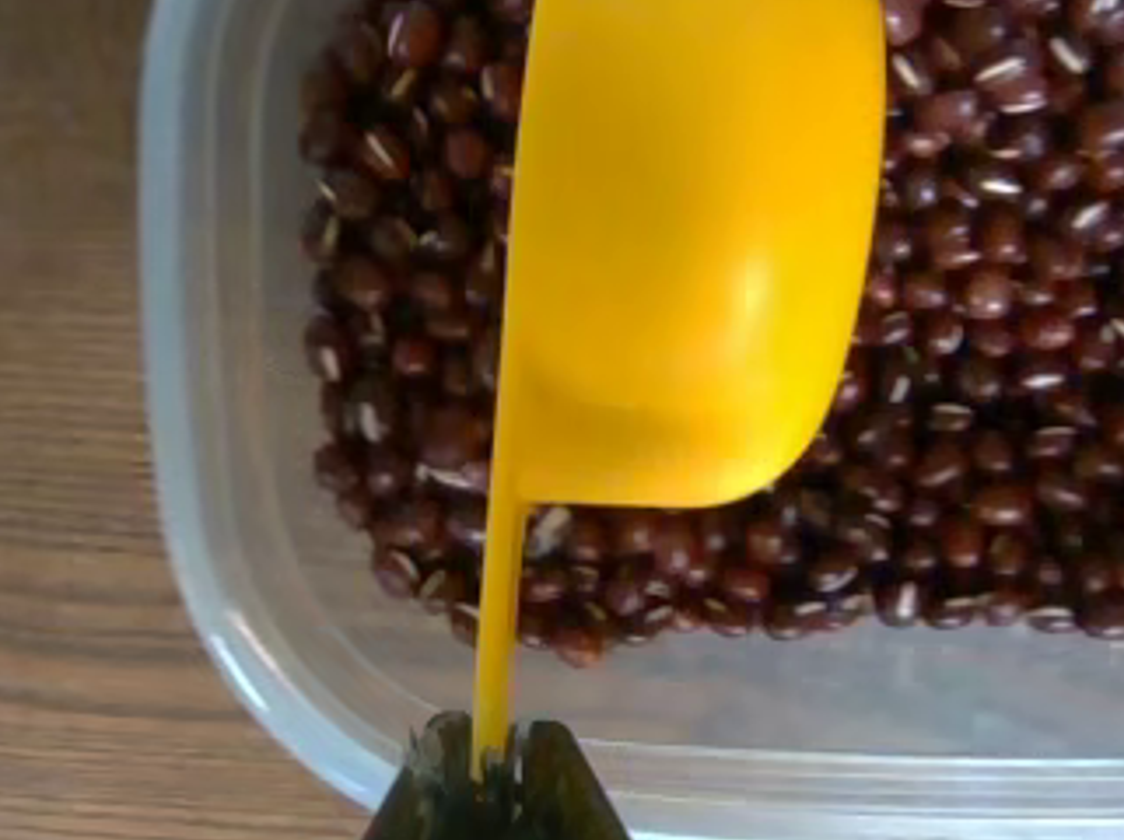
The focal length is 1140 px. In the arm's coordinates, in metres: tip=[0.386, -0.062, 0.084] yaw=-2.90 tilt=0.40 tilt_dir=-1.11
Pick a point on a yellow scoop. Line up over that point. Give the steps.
Yellow scoop: pixel (705, 99)
Going straight down, the gripper lands at: (548, 615)
Gap right in the image ≈ 0.015 m
Gap up in the image ≈ 0.055 m
Image right, in the arm's axes = (cos(yaw), sin(yaw)) = (cos(-2.90), sin(-2.90)) = (-0.971, -0.239)
Image up, in the arm's axes = (-sin(yaw), cos(yaw)) = (0.239, -0.971)
Move = gap right × image right + gap up × image up = 0.015 × (-0.971, -0.239) + 0.055 × (0.239, -0.971) = (-0.001, -0.057) m
Target = tip + move = (0.386, -0.062) + (-0.001, -0.057) = (0.385, -0.119) m
Distance to move = √((-0.001)² + (-0.057)²) = 0.057 m
Lined up before the move (within 0.02 m)? 0.057 ≥ 0.02, so no
